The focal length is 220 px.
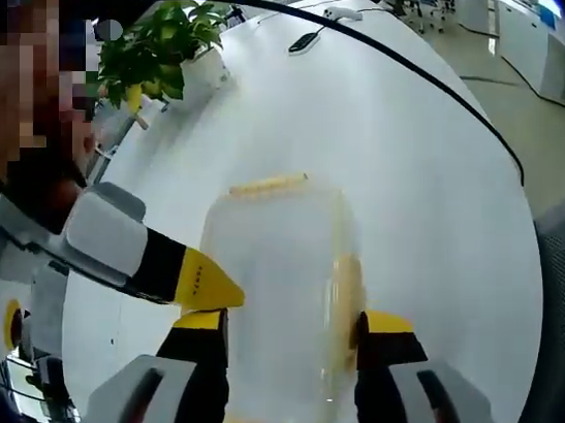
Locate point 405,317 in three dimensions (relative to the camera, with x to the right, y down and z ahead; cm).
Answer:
(9.7, 8.5, 13.9)

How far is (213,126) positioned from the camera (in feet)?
1.29

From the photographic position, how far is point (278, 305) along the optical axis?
0.620ft

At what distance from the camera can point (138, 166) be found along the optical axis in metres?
0.50

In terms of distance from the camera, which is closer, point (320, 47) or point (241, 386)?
point (241, 386)

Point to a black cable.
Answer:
(383, 51)

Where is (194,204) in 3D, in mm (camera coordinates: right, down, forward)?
(-129, -10, 305)

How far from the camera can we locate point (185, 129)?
1.487ft

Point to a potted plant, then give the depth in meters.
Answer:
(163,49), 0.310 meters

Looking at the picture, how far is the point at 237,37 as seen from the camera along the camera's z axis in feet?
2.75

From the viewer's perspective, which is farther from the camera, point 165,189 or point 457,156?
point 165,189

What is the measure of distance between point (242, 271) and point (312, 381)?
0.13 meters

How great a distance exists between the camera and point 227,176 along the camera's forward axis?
299 mm

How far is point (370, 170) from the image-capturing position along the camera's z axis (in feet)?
0.69

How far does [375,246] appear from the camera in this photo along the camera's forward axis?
17.7cm

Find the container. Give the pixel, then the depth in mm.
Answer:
(278, 296), 193 mm

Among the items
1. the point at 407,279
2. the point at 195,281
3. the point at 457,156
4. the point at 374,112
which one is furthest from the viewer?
the point at 374,112

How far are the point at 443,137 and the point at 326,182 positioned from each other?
0.15 meters

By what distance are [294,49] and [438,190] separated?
0.47 m

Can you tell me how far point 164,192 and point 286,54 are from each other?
0.43 meters
